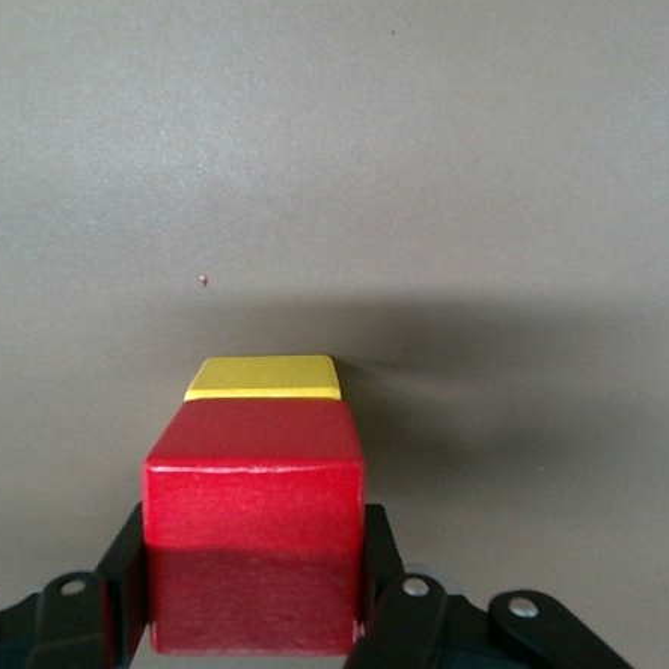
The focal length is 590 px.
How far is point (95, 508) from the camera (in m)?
0.239
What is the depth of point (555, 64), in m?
0.214
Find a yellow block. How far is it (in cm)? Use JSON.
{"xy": [268, 375], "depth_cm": 20.5}
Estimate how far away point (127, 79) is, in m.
0.213
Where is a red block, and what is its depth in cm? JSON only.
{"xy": [252, 481], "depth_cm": 13.7}
